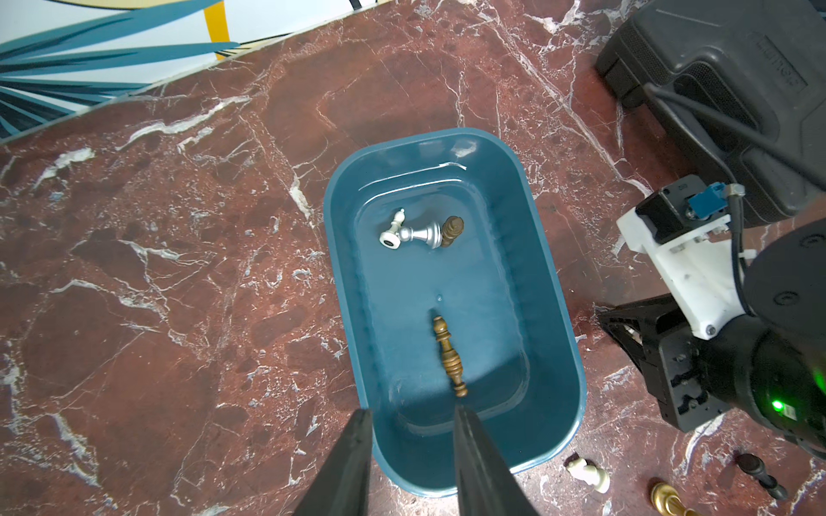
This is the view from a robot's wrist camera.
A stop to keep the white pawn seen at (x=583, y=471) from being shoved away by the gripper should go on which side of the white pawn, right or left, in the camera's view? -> right
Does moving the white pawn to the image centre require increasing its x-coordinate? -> no
